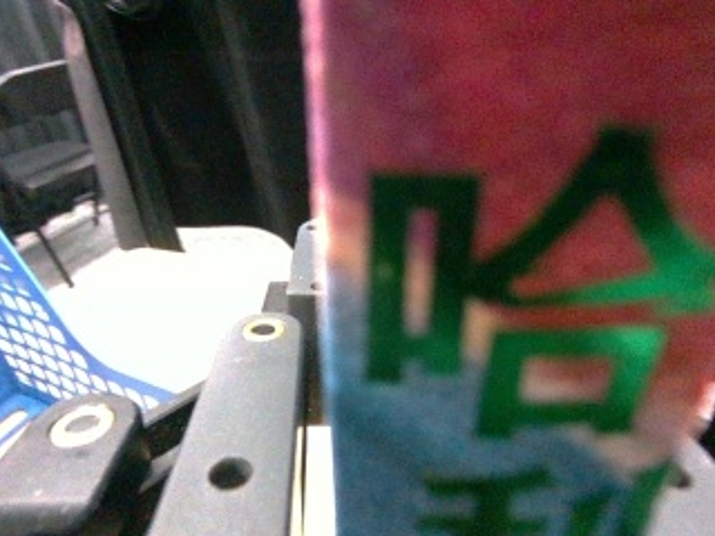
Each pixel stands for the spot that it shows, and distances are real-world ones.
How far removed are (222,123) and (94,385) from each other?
3.863 ft

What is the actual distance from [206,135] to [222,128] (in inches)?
2.57

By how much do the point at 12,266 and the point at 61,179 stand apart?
1597 mm

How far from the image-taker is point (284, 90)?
1.253 m

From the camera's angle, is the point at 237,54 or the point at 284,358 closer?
the point at 284,358

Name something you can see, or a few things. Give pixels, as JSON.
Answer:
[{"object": "book", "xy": [557, 255]}]

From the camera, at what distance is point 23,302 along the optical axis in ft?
1.040

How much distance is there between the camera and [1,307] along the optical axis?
338mm

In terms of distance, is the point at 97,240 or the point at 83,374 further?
the point at 97,240

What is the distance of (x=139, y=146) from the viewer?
4.797 ft

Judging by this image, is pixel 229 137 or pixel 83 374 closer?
pixel 83 374

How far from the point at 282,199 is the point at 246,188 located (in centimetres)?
13.1

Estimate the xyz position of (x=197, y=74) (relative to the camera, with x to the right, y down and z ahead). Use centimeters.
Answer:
(-44.2, -53.4, 132.9)

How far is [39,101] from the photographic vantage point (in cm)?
156.4

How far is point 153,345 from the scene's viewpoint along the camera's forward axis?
1.513ft

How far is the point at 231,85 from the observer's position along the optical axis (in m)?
1.309

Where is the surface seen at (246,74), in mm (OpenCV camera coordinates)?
(-288, -502, 1251)

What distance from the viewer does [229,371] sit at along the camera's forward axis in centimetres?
7.1
